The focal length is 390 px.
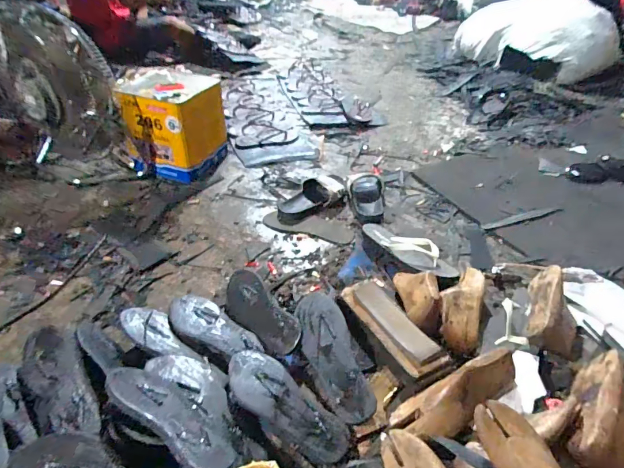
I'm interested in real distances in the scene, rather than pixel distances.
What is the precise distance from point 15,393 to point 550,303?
3.125ft

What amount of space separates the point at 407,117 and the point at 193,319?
1.30 meters

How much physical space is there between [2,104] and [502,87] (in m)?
2.10

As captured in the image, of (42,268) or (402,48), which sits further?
(402,48)

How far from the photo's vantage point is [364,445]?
23.97 inches

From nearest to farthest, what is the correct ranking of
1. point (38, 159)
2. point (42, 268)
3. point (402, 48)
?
point (42, 268) → point (38, 159) → point (402, 48)

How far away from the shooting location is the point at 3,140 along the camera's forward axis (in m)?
1.20

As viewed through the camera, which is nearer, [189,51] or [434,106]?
[434,106]

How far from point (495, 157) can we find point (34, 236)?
4.617 ft

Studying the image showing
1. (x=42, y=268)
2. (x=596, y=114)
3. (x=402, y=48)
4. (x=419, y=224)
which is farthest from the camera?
(x=402, y=48)

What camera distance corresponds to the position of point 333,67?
209.0cm

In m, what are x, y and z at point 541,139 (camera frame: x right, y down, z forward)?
(0.866, -0.356, 1.484)

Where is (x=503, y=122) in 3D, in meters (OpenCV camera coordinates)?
(0.822, -0.478, 1.683)

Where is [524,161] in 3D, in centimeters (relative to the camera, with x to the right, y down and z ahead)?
(71.3, -24.3, 132.1)

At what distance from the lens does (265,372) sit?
0.65m

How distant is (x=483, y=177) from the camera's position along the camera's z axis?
124.1 cm

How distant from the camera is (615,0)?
2.01m

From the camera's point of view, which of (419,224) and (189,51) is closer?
(419,224)

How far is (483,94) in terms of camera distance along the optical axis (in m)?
1.87

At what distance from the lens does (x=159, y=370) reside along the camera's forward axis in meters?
0.63

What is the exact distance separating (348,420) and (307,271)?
37.5 centimetres

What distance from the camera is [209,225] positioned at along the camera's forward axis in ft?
3.50

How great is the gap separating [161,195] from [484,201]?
0.96m
